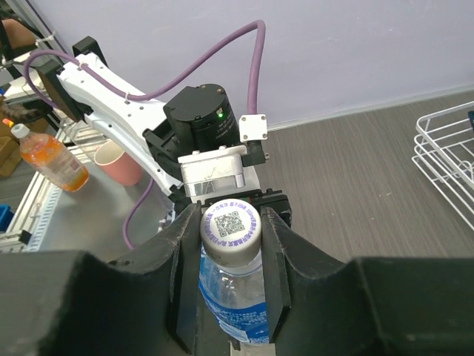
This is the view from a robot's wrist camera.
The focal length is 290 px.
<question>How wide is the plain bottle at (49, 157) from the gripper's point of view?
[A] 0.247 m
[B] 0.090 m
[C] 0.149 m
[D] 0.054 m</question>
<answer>[B]</answer>
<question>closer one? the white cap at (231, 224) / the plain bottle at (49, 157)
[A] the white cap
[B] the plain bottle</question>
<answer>[A]</answer>
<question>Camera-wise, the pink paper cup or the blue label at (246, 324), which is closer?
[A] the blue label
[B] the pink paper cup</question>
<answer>[A]</answer>
